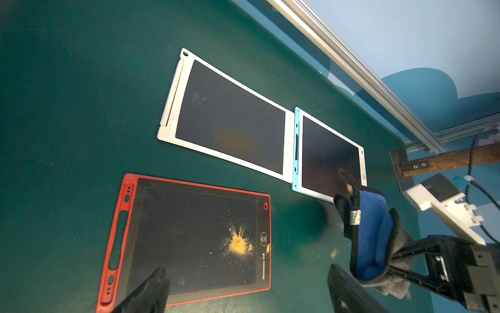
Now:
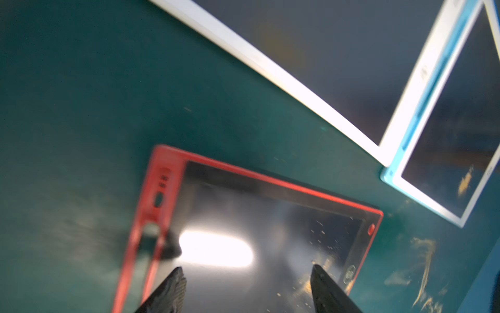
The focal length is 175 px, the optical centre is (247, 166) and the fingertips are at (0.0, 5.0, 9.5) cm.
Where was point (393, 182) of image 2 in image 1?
[300, 190]
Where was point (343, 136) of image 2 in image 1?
[263, 173]
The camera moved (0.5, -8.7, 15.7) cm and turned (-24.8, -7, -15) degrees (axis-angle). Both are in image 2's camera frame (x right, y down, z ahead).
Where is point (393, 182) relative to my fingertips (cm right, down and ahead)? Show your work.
In image 1: (300, 190)
Lens distortion: small
Without the rotation = (300, 190) rotated by (24.8, 7, 15) degrees = (327, 130)
Disparity in x = 327 - 393 = -66 px
Pixels from centre = 327 - 247 = 80 px
Depth = (focal length * move right - pixels from centre * move ahead) / disparity = (175 * 0.5 - 80 * 15.7) / (-66) = (87.5 - 1256) / (-66) = -1168.5 / (-66) = 17.7 cm
Right of the camera ~ 14.9 cm
Down from the camera ~ 1.5 cm
From the fingertips = (right, down, depth) - fingertips = (14.9, 1.5, 17.7) - (0.0, 5.0, 9.5) = (14.9, -3.5, 8.2) cm
Between the fingers? no
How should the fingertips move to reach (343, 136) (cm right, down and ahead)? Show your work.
In image 1: (263, 173)
Lens distortion: small
Without the rotation = (263, 173) rotated by (24.8, 7, 15) degrees = (295, 101)
Disparity in x = 295 - 343 = -48 px
Pixels from centre = 295 - 247 = 48 px
Depth = (focal length * move right - pixels from centre * move ahead) / disparity = (175 * 0.5 - 48 * 15.7) / (-48) = (87.5 - 753.6) / (-48) = -666.1 / (-48) = 13.9 cm
Right of the camera ~ 7.6 cm
Down from the camera ~ -2.2 cm
From the fingertips = (right, down, depth) - fingertips = (7.6, -2.2, 13.9) - (0.0, 5.0, 9.5) = (7.6, -7.2, 4.4) cm
Between the fingers? no
